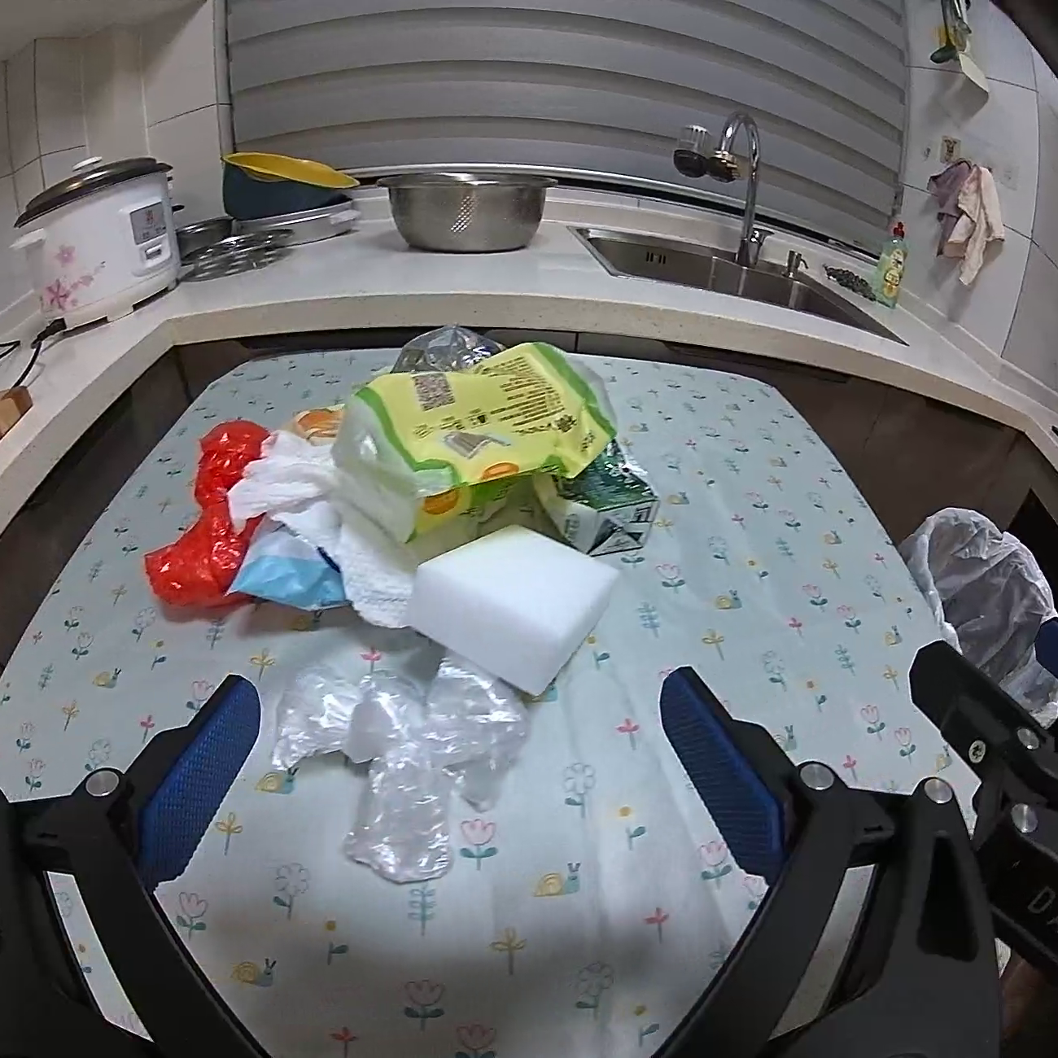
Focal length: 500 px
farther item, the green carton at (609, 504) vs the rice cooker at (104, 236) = The rice cooker
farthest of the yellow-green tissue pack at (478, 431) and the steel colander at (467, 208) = The steel colander
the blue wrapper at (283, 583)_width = 0.036 m
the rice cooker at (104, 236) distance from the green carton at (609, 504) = 0.683 m
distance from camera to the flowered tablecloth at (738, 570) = 0.292 m
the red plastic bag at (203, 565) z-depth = 0.258 m
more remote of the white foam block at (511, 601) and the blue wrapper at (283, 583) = The blue wrapper
